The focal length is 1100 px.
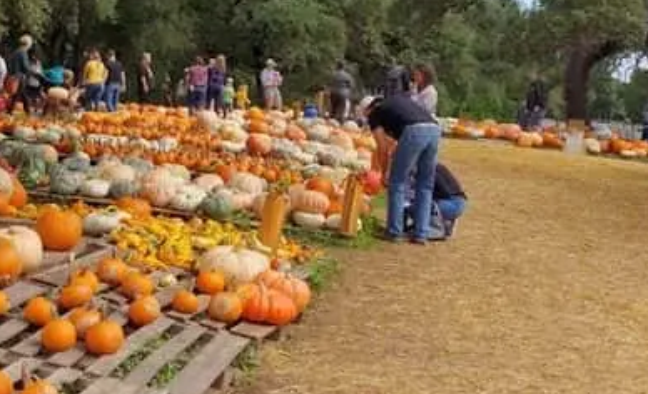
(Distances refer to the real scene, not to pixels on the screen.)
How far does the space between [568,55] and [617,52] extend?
1689 mm

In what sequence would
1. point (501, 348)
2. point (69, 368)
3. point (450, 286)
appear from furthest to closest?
point (450, 286), point (501, 348), point (69, 368)

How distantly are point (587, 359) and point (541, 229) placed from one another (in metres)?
5.54

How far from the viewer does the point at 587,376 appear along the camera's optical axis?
21.5 feet

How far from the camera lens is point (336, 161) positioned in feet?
48.9

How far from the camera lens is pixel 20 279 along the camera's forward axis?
6521mm

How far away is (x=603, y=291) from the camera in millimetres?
9272

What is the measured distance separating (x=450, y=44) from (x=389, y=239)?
37.5 metres

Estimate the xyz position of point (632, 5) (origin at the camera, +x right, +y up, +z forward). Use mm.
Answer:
(8313, 5196, 30301)

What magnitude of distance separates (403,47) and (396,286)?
125 ft

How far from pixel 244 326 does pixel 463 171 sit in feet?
37.9

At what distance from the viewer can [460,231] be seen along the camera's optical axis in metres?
11.5

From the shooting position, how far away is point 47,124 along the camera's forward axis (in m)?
15.9

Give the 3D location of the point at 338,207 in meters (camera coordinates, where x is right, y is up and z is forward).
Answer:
(0.13, -0.10, 11.01)

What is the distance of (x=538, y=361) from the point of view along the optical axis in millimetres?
6818

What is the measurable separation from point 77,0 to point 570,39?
49.6 feet

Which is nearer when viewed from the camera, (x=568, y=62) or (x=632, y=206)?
(x=632, y=206)

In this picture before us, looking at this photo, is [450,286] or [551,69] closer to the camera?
[450,286]

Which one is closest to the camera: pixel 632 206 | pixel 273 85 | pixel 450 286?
pixel 450 286

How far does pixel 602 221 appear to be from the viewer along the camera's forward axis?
1371 cm

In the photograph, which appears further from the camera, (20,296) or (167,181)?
(167,181)

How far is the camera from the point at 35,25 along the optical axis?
92.5ft

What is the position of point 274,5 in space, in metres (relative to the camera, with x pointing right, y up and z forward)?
(-1.86, 7.24, 41.34)
